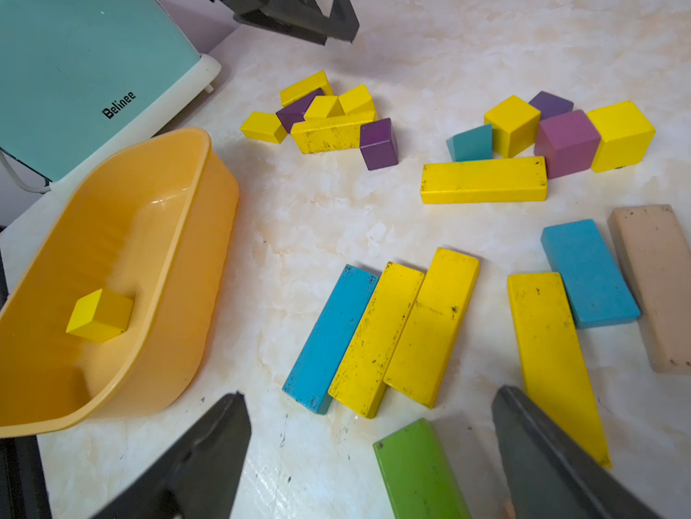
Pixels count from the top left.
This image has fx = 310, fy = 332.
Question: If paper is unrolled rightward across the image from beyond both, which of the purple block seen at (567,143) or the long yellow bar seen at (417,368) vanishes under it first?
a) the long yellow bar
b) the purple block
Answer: a

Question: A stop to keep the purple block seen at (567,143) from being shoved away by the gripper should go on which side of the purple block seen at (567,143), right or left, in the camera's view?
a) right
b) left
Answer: a

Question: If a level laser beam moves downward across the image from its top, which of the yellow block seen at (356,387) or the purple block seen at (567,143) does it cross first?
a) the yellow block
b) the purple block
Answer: b

